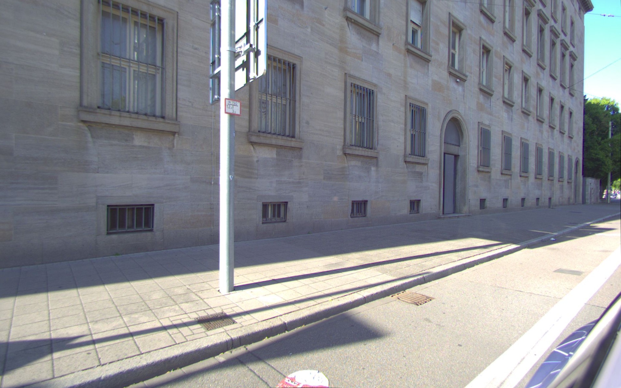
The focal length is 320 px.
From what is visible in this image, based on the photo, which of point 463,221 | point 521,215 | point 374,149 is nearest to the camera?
point 374,149

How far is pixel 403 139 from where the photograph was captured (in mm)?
12015

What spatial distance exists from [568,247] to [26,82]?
12342mm

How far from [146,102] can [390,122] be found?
319 inches

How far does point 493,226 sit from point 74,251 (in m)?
12.6

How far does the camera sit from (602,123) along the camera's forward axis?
43.8 metres

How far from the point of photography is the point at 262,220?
8.11m

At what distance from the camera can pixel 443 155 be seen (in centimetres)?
1385

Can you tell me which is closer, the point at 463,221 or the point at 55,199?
the point at 55,199

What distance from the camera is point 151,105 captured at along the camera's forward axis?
6.68m

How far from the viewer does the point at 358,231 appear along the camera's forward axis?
9.58 metres

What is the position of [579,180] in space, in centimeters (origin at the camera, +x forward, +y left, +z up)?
(3119, -2651, 95)

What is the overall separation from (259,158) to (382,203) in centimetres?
514

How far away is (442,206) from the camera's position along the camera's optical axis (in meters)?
13.9

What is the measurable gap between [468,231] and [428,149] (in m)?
3.98

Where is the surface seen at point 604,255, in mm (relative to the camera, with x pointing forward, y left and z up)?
(7575, -7037, -1474)

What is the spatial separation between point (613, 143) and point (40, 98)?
186 feet

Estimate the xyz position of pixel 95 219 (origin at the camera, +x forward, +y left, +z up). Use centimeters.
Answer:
(577, 379, -51)

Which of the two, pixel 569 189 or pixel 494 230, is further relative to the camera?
pixel 569 189

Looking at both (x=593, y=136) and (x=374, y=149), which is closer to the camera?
(x=374, y=149)

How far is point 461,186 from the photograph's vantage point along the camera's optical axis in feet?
51.5

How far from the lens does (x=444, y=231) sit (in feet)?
33.8

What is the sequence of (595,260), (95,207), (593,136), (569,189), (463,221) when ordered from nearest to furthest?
(95,207) < (595,260) < (463,221) < (569,189) < (593,136)
